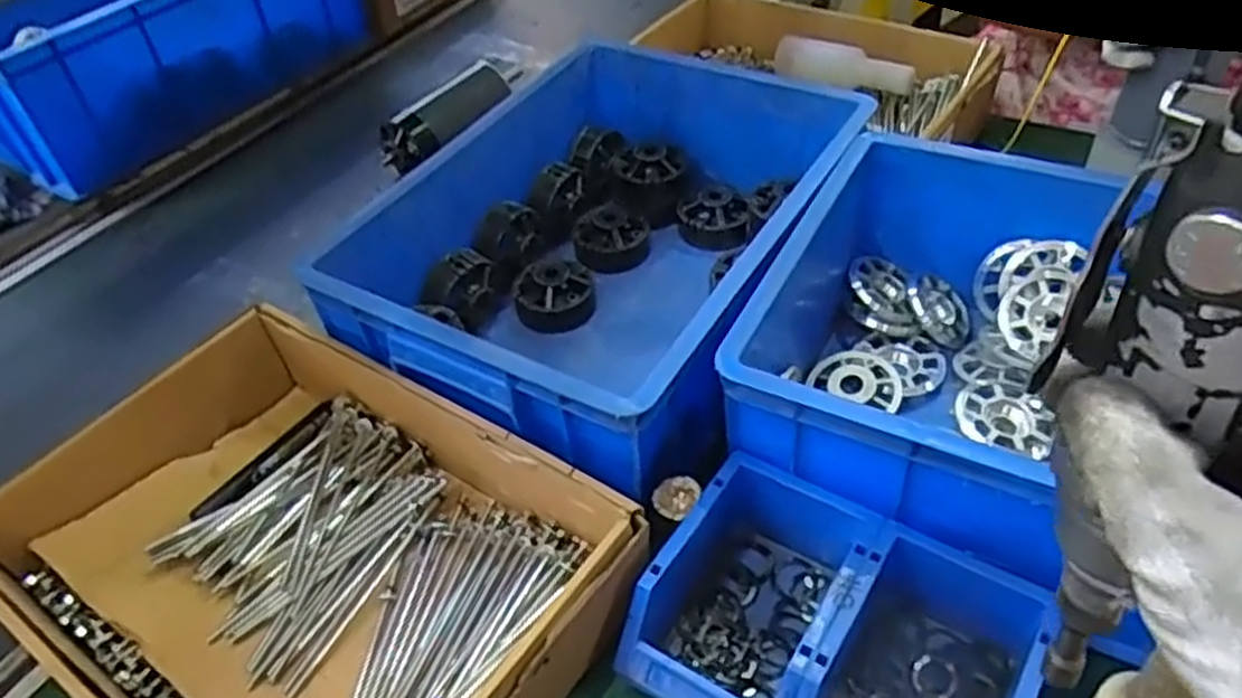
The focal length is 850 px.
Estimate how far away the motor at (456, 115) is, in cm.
100.6
